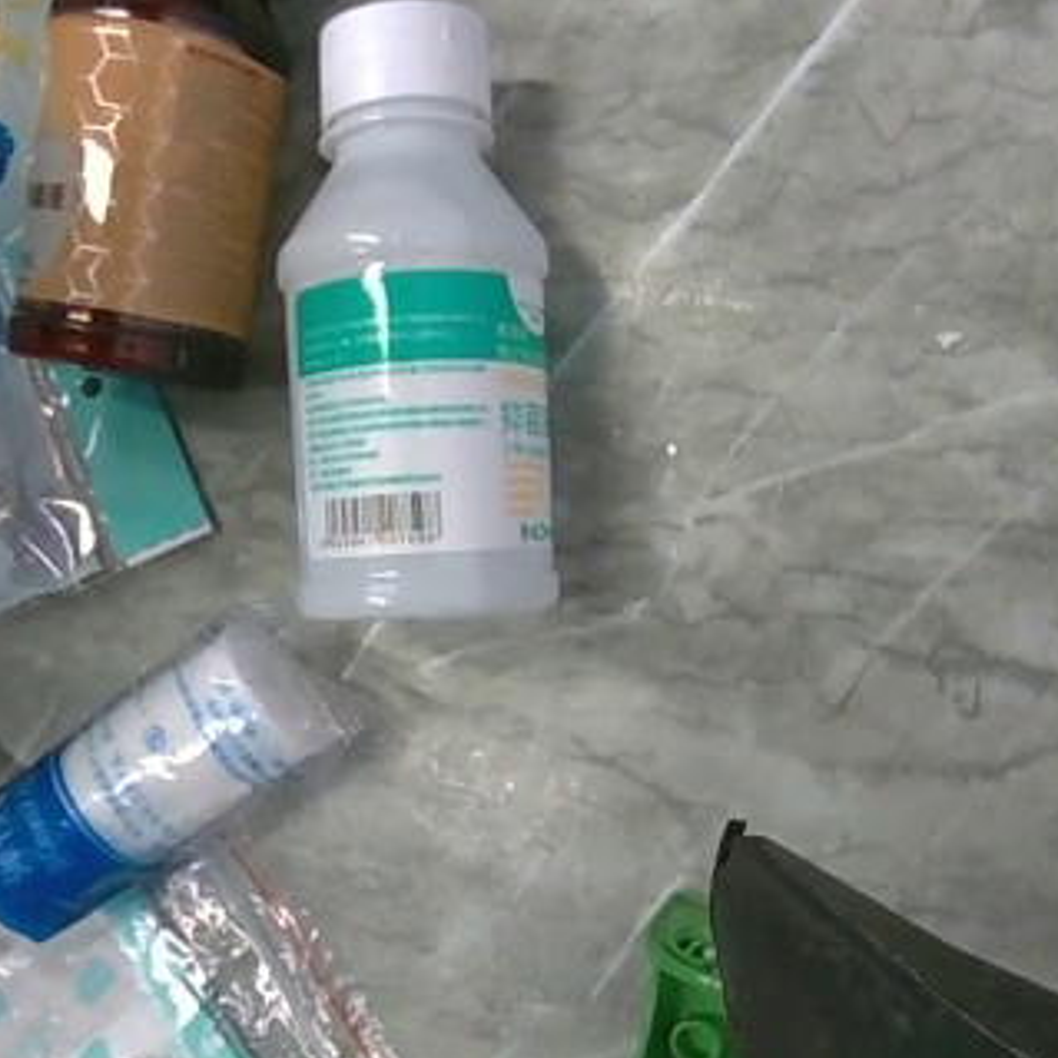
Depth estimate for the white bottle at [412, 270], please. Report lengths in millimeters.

203

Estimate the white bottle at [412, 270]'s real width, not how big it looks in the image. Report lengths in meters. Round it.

0.04

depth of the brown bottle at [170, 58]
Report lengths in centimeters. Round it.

22

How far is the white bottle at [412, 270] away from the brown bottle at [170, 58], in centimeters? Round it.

6

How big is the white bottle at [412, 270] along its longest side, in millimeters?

98

